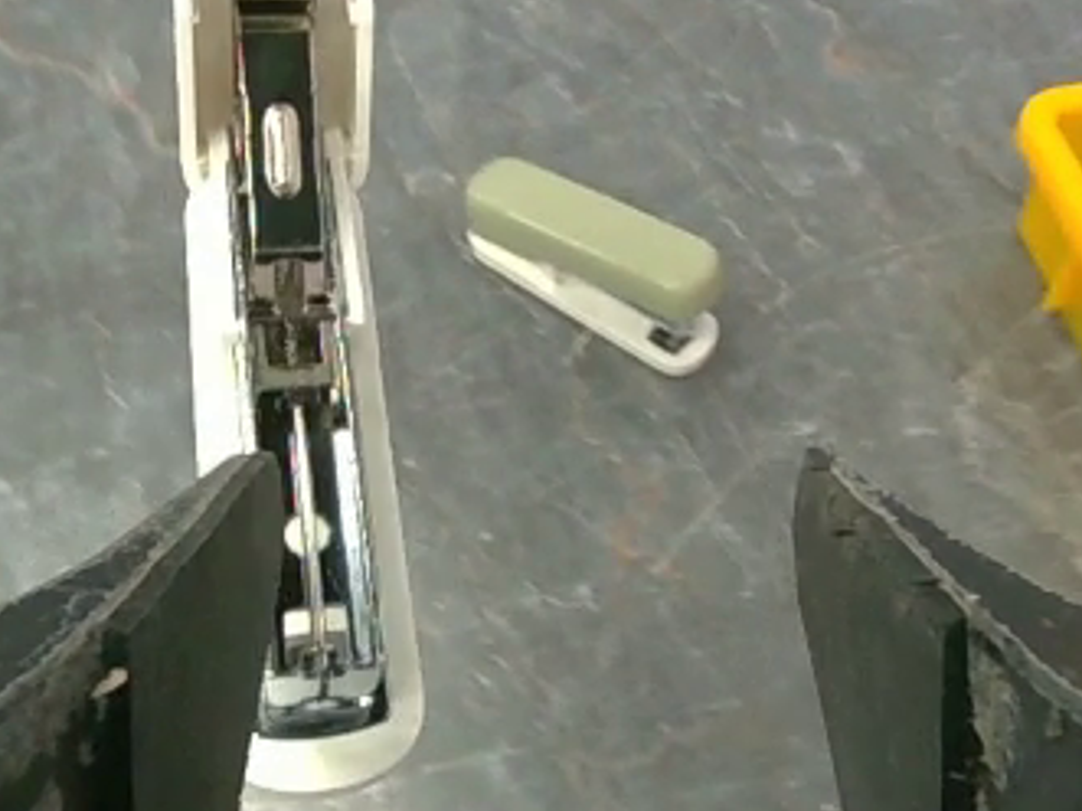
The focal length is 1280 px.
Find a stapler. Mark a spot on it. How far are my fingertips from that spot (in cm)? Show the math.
Where the fingertips would meet: at (533, 489), depth: about 14.9 cm
Stapler: at (635, 279), depth: about 43.9 cm
Ahead = object depth - fingertip depth = 43.9 - 14.9 = 29.0 cm
Right of the fingertips: about 3.0 cm
Down from the fingertips: about -3.6 cm
Straight-line distance = sqrt(ahead^2 + right^2 + down^2) = sqrt(29.0^2 + 3.0^2 + (-3.6)^2) = 29.4 cm
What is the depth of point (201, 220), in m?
0.199
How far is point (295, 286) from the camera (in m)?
0.192
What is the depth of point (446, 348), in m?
0.479
